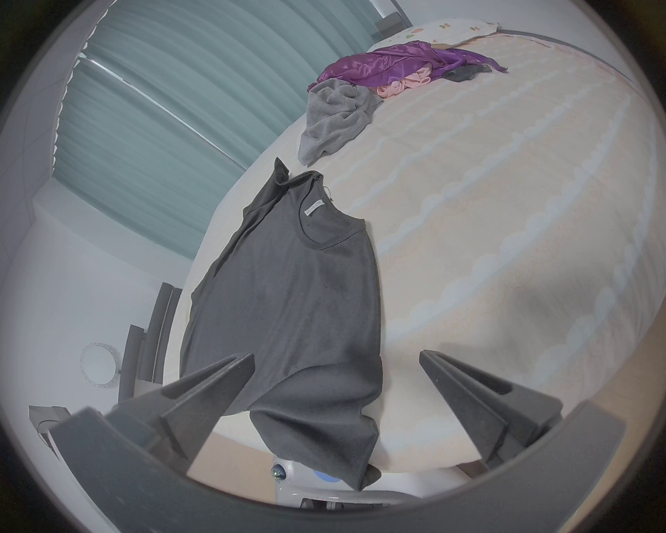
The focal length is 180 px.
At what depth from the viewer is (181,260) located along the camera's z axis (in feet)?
6.83

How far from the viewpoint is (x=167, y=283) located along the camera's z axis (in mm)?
1778

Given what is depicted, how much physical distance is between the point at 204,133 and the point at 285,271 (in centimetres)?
172.1

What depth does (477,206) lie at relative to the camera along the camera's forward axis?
0.12 metres

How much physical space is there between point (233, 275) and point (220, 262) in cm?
13.7

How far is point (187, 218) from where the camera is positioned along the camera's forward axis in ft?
5.56

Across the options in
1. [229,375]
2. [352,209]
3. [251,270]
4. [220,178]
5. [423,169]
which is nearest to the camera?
[229,375]

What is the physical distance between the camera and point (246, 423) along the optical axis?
0.18 m

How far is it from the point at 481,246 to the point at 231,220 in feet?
2.47

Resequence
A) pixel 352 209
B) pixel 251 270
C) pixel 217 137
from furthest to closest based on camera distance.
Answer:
pixel 217 137 → pixel 251 270 → pixel 352 209

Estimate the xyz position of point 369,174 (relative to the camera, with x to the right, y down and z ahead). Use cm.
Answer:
(5.2, -12.7, 23.0)

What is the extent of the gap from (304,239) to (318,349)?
0.495ft

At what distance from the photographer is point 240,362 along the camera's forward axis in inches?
3.02

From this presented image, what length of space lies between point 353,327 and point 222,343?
0.28 m

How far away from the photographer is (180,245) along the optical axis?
1966 mm

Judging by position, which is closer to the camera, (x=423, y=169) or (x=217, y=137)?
(x=423, y=169)

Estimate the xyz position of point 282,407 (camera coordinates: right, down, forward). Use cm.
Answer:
(-4.7, 13.3, 14.0)

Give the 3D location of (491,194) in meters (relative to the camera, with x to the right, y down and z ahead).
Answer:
(0.139, -0.063, 0.118)

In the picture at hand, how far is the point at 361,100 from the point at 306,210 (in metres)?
0.28

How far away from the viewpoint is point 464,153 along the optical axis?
0.15 m

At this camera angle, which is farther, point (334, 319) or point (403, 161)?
point (403, 161)

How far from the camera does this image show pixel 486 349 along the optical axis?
0.09 metres

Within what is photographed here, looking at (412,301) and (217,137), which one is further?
(217,137)
